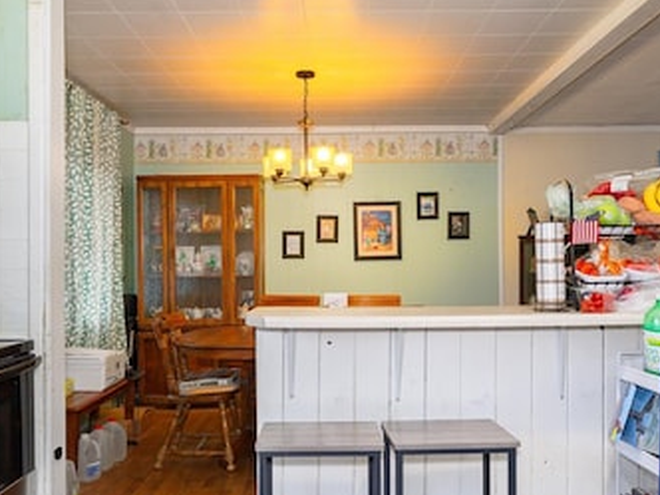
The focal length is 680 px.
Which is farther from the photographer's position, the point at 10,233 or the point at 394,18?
the point at 394,18

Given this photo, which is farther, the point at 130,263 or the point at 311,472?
the point at 130,263

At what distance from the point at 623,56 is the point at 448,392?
2.57 m

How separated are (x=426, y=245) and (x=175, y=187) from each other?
7.43 ft

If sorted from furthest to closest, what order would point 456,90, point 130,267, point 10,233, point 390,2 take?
point 130,267 → point 456,90 → point 390,2 → point 10,233

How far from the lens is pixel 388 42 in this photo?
3.75m

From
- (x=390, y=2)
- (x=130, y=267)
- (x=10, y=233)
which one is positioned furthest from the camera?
(x=130, y=267)

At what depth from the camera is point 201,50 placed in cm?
380

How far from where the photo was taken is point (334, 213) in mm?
6057

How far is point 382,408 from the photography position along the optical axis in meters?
2.43

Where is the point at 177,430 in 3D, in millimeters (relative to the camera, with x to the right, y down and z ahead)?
(-911, 1090, 3990)

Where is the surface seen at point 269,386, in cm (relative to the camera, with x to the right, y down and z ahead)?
(-22, 50, 240)

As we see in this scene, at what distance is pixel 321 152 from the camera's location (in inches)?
176

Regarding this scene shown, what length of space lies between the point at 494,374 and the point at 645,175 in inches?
36.9

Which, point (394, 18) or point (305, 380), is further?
point (394, 18)

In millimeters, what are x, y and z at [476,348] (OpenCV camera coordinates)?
(519, 364, 2467)

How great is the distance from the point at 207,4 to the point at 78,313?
2196 millimetres

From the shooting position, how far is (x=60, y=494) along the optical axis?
2401mm

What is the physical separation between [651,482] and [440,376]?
786 millimetres

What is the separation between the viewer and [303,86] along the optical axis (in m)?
4.60

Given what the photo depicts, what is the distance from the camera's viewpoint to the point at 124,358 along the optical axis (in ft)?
13.4

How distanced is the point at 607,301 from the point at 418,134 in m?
3.81

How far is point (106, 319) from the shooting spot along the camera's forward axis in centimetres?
474
